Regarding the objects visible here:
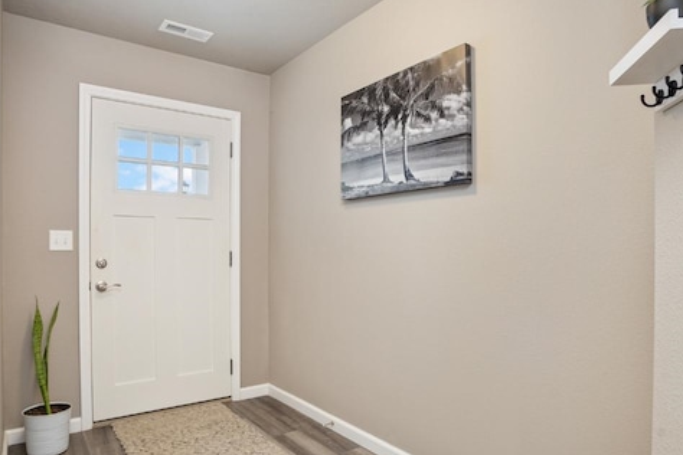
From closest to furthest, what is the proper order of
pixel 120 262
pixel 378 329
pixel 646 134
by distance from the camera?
pixel 646 134
pixel 378 329
pixel 120 262

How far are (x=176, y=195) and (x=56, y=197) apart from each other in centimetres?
71

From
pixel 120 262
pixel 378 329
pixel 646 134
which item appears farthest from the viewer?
pixel 120 262

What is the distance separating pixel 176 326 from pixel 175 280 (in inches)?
12.7

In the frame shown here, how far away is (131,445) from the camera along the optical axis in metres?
2.53

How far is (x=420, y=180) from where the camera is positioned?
222 centimetres

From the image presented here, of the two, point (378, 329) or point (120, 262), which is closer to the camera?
point (378, 329)

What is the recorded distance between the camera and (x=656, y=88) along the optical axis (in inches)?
45.8

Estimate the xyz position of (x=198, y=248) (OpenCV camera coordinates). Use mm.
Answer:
(-1022, 155, 3300)

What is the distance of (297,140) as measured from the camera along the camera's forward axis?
3296 mm

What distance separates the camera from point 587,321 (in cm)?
157

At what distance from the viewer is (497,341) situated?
1.86 meters

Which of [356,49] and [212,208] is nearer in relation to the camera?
[356,49]

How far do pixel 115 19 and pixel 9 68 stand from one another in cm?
67

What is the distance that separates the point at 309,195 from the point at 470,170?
1.39 metres

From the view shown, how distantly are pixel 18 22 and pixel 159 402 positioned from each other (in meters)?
2.49

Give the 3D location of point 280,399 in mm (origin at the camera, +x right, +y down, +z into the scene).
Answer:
(-453, 1279, 3351)

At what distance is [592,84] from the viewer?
160 centimetres

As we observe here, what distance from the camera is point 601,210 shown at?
1.55 metres

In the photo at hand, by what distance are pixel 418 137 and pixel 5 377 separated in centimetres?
265

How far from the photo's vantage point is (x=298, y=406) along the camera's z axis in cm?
313

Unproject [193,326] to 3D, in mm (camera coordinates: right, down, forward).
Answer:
(-1051, 708, 3262)

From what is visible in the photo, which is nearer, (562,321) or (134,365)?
(562,321)
